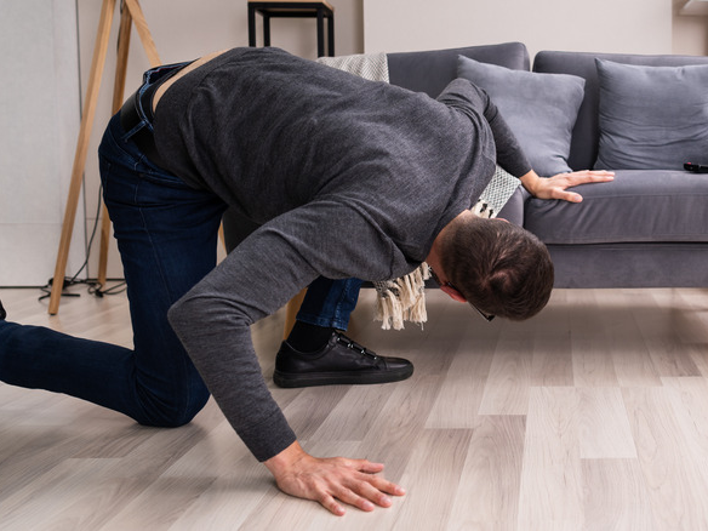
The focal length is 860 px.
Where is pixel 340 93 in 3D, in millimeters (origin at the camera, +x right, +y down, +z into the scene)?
(-21, -255, 1278)

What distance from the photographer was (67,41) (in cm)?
357

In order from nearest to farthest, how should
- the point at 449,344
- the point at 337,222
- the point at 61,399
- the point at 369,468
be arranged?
the point at 337,222 < the point at 369,468 < the point at 61,399 < the point at 449,344

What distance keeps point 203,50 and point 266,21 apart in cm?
32

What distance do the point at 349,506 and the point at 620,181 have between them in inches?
48.5

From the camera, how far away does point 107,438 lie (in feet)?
5.21

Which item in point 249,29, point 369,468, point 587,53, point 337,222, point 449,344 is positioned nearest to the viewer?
point 337,222

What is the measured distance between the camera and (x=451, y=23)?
3.39 m

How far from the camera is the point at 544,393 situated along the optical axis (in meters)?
1.82

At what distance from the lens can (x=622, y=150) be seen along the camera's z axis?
2.62m

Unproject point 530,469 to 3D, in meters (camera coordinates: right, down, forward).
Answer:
(0.28, 0.32, 1.36)

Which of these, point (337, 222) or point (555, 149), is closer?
point (337, 222)

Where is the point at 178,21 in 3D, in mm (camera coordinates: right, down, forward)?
(-746, -1040, 3654)

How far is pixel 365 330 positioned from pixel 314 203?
4.87 ft

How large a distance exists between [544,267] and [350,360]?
825 millimetres

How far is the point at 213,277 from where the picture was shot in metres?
1.09

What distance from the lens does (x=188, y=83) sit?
1.33 meters

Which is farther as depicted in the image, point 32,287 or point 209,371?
point 32,287

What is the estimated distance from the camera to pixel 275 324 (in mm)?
2719

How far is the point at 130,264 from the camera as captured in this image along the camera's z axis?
1.50m

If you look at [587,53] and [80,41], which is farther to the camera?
[80,41]

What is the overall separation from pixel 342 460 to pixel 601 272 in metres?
1.08

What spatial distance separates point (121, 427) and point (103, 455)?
6.3 inches
